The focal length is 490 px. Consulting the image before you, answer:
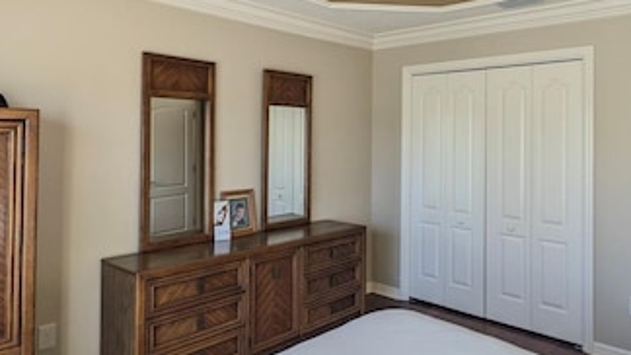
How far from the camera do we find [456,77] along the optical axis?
12.9 ft

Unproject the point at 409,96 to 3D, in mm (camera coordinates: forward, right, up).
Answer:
(4253, 854, 721)

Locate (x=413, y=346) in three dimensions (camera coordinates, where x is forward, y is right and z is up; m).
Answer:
(2.06, 0.42, -0.68)

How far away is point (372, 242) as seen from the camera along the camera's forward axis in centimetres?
467

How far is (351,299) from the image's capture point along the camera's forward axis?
3.86 meters

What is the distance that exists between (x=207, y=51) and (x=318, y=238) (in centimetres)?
150

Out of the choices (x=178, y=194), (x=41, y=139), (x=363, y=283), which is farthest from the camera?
(x=363, y=283)

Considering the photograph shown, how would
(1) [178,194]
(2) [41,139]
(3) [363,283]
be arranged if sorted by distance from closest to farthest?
1. (2) [41,139]
2. (1) [178,194]
3. (3) [363,283]

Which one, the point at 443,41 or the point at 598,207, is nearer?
the point at 598,207

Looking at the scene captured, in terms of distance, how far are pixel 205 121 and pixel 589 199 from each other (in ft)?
8.74

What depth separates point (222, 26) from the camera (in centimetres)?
344

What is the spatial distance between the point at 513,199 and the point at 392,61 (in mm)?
1641

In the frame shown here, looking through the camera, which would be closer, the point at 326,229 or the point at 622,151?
the point at 622,151

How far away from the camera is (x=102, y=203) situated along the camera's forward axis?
3014 mm

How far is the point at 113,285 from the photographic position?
290 cm

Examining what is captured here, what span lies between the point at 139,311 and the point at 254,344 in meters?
0.81

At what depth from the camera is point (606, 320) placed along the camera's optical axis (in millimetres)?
3184

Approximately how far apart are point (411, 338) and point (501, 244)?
1.92 meters

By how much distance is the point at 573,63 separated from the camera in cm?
321

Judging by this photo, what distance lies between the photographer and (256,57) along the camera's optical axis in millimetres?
3665

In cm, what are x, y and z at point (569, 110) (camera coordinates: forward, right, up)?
(326, 180, 47)

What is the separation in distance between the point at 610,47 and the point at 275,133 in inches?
97.0

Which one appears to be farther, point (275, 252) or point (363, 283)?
point (363, 283)
